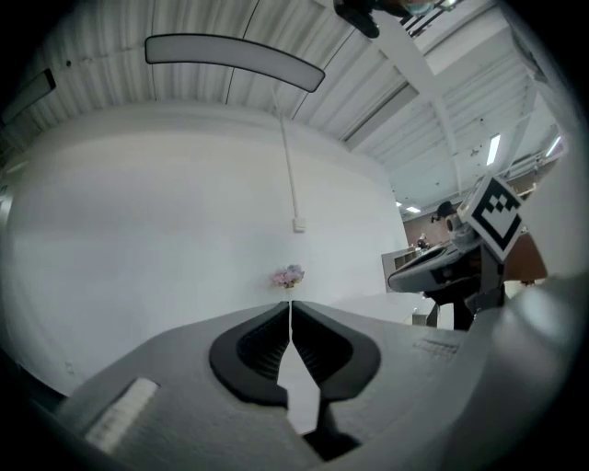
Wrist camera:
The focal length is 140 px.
<question>Which one is farther, camera-wise: the point at (236, 270) or the point at (297, 181)?
A. the point at (236, 270)
B. the point at (297, 181)</question>
<answer>B.</answer>
<question>Which one is farther, camera-wise: the point at (345, 145) or the point at (301, 149)?
A. the point at (301, 149)
B. the point at (345, 145)</question>
<answer>B.</answer>
<question>Which one is farther, camera-wise: the point at (240, 189) or the point at (353, 203)?
A. the point at (240, 189)
B. the point at (353, 203)</question>
<answer>B.</answer>
<question>I want to know how far the point at (170, 272) is from the camera.
A. 0.556 m
B. 1.154 m
C. 2.396 m</question>
<answer>A.</answer>
<question>How much is the distance from the point at (297, 181) to the point at (301, 149)?
A. 0.431 m
B. 0.238 m</question>
<answer>A.</answer>
